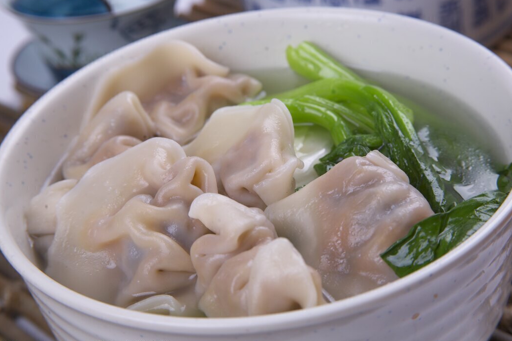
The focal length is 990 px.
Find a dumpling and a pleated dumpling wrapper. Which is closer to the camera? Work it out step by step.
Dumpling: at (176, 88), depth ≈ 34.3 cm
Pleated dumpling wrapper: at (131, 225), depth ≈ 26.8 cm
Comparison: 26.8 < 34.3
Answer: pleated dumpling wrapper
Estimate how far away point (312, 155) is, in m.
0.31
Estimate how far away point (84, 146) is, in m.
0.31
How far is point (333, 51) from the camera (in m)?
0.34
